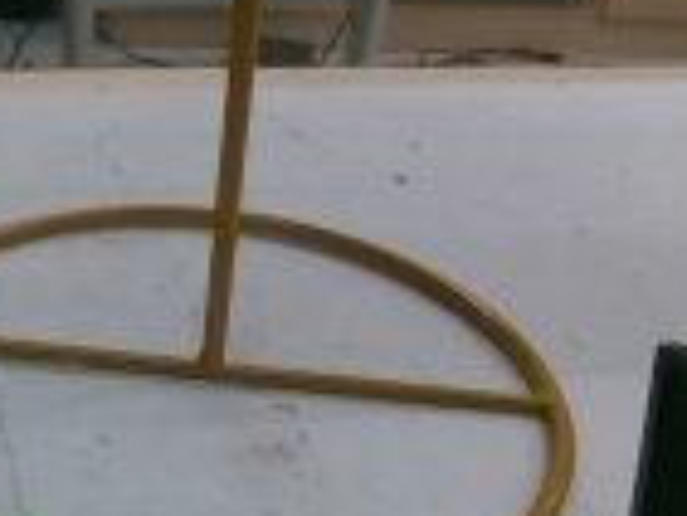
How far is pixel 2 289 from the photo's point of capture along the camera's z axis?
26.4 cm

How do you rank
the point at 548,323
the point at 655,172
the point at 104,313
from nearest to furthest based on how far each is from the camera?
the point at 104,313 < the point at 548,323 < the point at 655,172

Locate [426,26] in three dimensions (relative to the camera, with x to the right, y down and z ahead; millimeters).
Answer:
(206, -627, 3055)

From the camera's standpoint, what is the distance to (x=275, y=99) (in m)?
0.423

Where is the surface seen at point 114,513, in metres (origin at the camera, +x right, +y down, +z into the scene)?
(-0.044, 0.049, 0.197)

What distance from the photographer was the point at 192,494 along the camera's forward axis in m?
0.206

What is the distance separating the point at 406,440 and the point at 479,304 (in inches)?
2.38

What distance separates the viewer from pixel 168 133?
374mm

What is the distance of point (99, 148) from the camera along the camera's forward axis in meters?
0.355

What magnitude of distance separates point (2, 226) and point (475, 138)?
190 mm

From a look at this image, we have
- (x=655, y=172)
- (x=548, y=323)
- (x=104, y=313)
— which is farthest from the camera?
(x=655, y=172)

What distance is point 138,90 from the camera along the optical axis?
412 mm

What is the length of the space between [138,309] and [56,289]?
23 mm

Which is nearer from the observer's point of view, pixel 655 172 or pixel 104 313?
pixel 104 313

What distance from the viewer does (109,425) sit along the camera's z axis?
0.727 ft

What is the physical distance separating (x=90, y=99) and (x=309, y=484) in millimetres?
229

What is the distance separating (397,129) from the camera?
0.410 metres

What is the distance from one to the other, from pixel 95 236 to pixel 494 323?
112 millimetres

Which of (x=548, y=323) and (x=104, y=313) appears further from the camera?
(x=548, y=323)

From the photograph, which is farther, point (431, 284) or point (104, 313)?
point (431, 284)

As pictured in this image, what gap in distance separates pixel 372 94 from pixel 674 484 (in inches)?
13.55

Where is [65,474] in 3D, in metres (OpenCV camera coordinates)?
(-0.056, 0.044, 0.205)

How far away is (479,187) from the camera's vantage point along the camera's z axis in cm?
36.9
